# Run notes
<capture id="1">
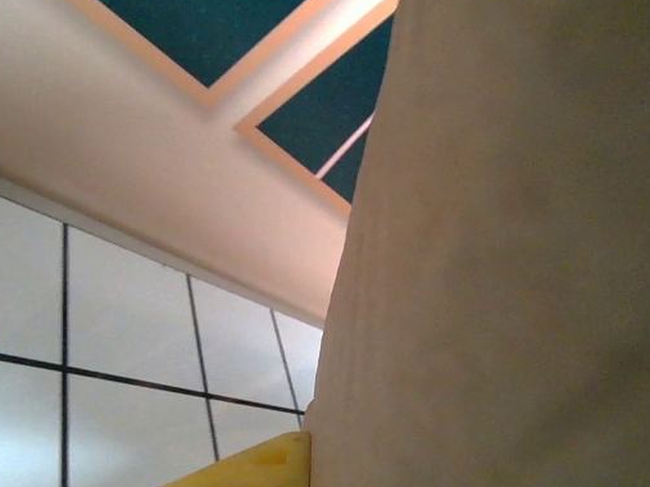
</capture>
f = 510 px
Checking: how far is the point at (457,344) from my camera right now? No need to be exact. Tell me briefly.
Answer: Close to 5 cm.
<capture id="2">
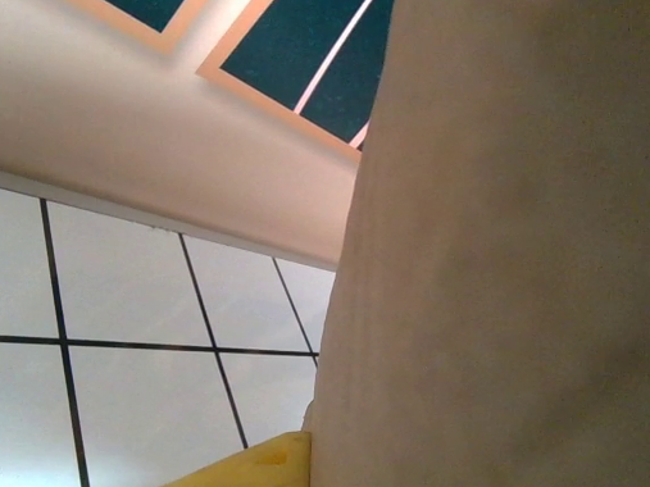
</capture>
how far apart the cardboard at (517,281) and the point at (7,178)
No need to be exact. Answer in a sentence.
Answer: My estimate is 32 cm.
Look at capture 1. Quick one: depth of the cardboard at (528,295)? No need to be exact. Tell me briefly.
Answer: 4 cm, roughly.
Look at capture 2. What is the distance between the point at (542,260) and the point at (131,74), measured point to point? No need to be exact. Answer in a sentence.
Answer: They're about 31 cm apart.
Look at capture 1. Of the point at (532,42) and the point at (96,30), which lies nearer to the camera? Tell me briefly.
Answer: Looks like the point at (532,42).
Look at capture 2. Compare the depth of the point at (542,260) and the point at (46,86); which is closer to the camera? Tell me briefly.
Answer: Looks like the point at (542,260).
